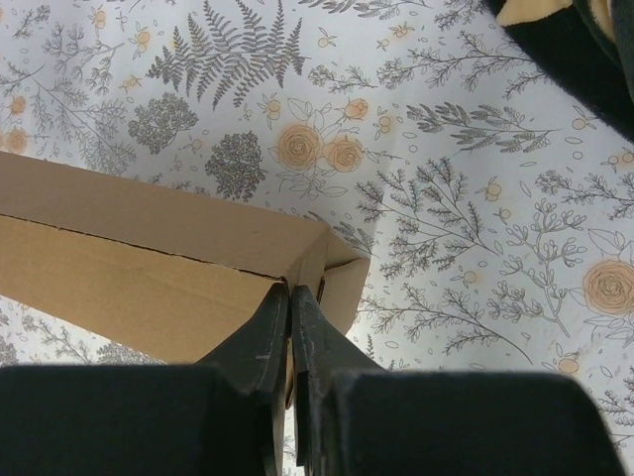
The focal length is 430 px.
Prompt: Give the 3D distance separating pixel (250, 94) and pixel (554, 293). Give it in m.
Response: 0.296 metres

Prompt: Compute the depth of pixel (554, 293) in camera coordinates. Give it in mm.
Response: 327 millimetres

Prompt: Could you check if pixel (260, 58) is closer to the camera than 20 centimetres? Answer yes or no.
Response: no

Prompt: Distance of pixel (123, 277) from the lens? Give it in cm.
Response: 20.4 centimetres

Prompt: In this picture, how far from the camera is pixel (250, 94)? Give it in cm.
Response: 38.1 centimetres

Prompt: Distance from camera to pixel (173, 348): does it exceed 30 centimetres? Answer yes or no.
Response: no

